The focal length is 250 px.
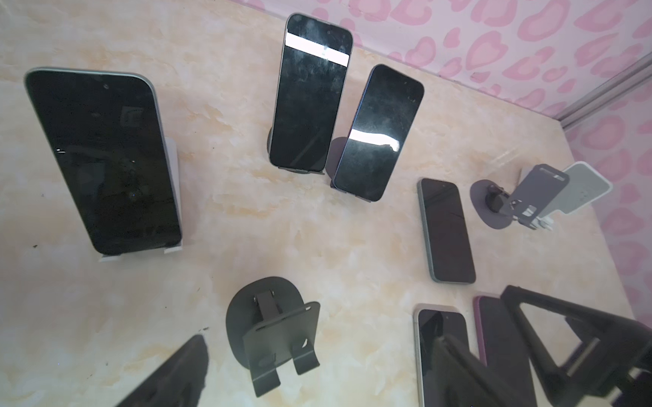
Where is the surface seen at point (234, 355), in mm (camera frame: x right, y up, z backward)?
(-90, -139, -244)

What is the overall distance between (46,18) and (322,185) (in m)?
0.404

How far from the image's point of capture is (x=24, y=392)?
7.53 inches

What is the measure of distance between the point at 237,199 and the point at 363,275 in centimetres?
17.7

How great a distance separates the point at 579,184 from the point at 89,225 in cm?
61.9

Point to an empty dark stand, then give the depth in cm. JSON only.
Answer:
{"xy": [273, 332], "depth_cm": 18.3}

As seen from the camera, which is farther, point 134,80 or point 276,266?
point 276,266

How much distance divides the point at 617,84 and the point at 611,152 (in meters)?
0.129

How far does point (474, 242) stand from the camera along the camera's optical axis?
15.51 inches

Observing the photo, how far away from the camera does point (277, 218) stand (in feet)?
1.016

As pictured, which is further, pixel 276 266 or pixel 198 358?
pixel 276 266

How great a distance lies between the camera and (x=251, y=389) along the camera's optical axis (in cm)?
23.8

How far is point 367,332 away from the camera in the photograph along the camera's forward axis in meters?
0.292

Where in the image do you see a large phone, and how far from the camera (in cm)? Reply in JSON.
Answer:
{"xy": [100, 159], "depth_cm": 19.0}

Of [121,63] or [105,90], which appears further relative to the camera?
[121,63]

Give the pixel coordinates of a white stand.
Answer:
(174, 183)

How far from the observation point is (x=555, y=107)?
2.035 feet

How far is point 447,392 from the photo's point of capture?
8.6 cm

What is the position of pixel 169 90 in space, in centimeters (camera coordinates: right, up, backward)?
(-20.7, 14.0, -33.0)

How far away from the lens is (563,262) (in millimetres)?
437
